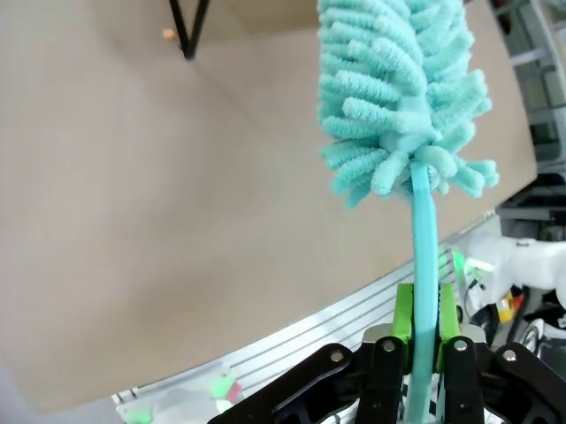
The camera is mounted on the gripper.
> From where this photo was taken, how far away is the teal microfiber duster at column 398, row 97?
12.7 centimetres
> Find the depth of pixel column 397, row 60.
11.8 centimetres
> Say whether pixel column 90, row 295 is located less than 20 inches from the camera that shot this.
Yep
